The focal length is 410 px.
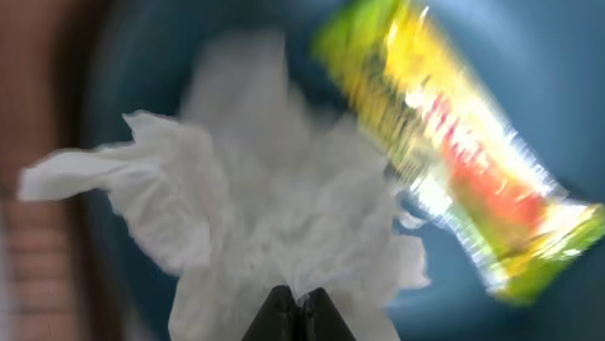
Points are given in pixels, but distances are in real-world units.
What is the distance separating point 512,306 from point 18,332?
0.652 ft

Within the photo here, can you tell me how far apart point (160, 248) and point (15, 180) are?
86mm

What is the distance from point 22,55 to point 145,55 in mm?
74

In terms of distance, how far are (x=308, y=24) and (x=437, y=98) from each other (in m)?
0.06

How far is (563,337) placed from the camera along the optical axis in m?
0.16

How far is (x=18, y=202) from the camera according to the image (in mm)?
162

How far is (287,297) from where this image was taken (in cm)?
8.5

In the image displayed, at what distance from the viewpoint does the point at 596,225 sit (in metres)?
0.17

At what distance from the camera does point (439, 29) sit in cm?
16.7

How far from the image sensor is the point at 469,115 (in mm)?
165

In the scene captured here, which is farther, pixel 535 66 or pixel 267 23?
pixel 535 66

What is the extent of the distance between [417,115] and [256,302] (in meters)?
0.09

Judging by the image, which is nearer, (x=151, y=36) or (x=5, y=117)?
(x=151, y=36)

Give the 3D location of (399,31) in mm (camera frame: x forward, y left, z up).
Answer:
(163, -38, 55)

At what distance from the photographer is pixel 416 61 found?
163mm

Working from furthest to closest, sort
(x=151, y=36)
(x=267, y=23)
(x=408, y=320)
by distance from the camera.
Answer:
(x=408, y=320)
(x=267, y=23)
(x=151, y=36)

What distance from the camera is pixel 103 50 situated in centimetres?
17.2

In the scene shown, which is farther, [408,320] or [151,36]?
[408,320]

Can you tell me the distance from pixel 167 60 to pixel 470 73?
0.12 m

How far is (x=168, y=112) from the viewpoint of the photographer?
0.14m

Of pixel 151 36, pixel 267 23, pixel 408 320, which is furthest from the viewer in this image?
pixel 408 320

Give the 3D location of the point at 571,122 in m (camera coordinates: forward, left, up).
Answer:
(0.180, -0.117, 0.021)

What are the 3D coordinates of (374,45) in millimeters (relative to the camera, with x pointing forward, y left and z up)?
(162, -28, 49)
